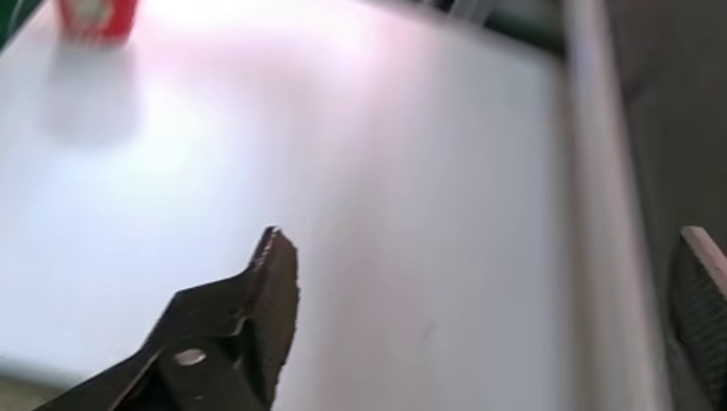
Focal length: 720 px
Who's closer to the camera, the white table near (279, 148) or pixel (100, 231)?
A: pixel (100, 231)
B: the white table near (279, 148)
A
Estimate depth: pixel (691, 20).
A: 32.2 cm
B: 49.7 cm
B
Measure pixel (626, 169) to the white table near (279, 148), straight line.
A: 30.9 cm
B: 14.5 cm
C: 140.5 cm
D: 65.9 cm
A
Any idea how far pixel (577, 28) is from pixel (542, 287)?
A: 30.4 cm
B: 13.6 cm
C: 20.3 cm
C
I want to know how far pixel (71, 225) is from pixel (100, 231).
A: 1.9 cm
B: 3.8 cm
A
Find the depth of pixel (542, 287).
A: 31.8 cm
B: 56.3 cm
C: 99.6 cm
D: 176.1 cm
B
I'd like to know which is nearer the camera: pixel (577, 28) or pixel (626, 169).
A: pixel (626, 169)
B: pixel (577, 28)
A
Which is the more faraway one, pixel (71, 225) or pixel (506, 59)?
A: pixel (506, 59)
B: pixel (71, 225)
A
